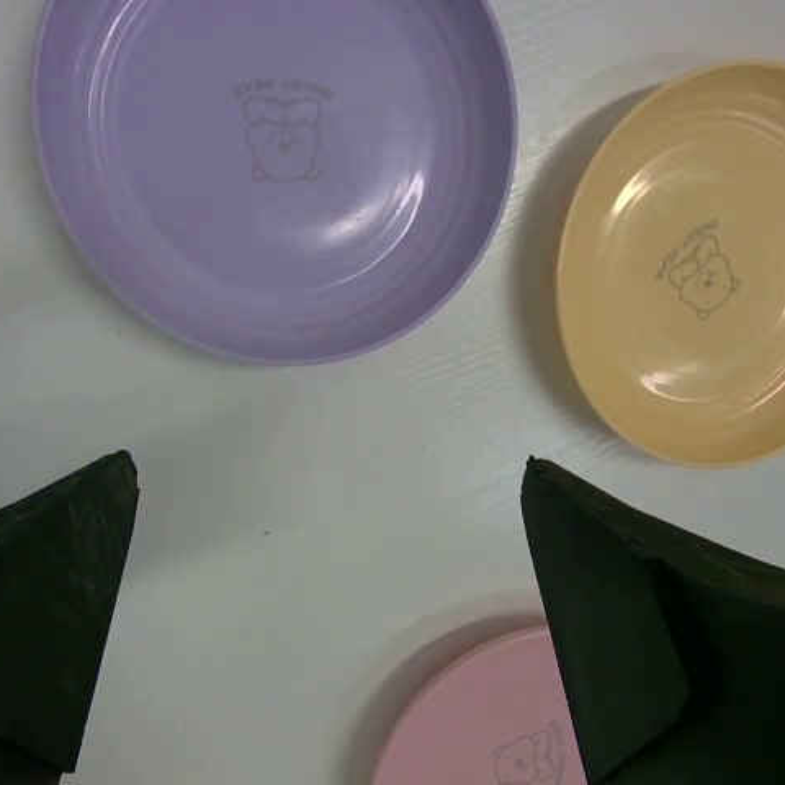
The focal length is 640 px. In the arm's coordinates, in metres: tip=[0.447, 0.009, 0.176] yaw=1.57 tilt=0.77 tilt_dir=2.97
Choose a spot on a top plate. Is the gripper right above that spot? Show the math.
Top plate: pixel (718, 277)
Going straight down, the gripper lands at: (293, 394)
Offset right in the image ≈ 0.227 m
Offset up in the image ≈ 0.056 m
Image right, in the arm's axes = (cos(yaw), sin(yaw)) = (cos(1.57), sin(1.57)) = (0.001, 1.000)
Image up, in the arm's axes = (-sin(yaw), cos(yaw)) = (-1.000, 0.001)
Move = offset right × image right + offset up × image up = 0.227 × (0.001, 1.000) + 0.056 × (-1.000, 0.001) = (-0.056, 0.227) m
Target = tip + move = (0.447, 0.009) + (-0.056, 0.227) = (0.391, 0.236) m
Distance to move = √((-0.056)² + 0.227²) = 0.234 m
Lined up (within 0.02 m)? 0.234 ≥ 0.02, so no
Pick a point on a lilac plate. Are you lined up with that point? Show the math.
Lilac plate: pixel (282, 172)
Going straight down, the gripper lands at: (293, 394)
Offset right in the image ≈ -0.004 m
Offset up in the image ≈ 0.100 m
Image right, in the arm's axes = (cos(yaw), sin(yaw)) = (cos(1.57), sin(1.57)) = (0.001, 1.000)
Image up, in the arm's axes = (-sin(yaw), cos(yaw)) = (-1.000, 0.001)
Move = offset right × image right + offset up × image up = -0.004 × (0.001, 1.000) + 0.100 × (-1.000, 0.001) = (-0.100, -0.004) m
Target = tip + move = (0.447, 0.009) + (-0.100, -0.004) = (0.347, 0.005) m
Distance to move = √((-0.100)² + (-0.004)²) = 0.100 m
Lined up (within 0.02 m)? 0.100 ≥ 0.02, so no
